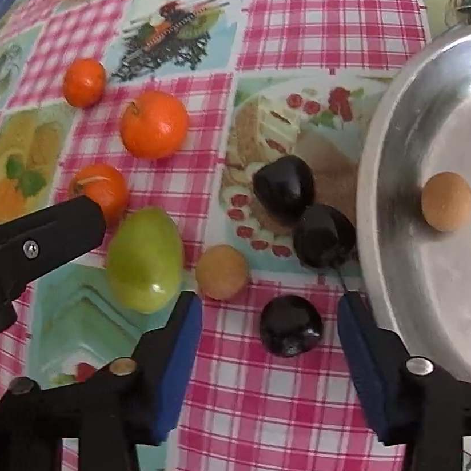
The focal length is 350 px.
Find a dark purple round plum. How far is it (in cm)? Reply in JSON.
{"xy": [290, 325], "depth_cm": 13.8}
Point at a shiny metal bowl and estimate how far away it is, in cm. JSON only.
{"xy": [388, 138], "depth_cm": 14.4}
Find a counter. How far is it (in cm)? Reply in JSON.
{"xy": [308, 7], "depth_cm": 21.6}
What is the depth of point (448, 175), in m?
0.144
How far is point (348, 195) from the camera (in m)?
0.172
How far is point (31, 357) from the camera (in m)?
0.181
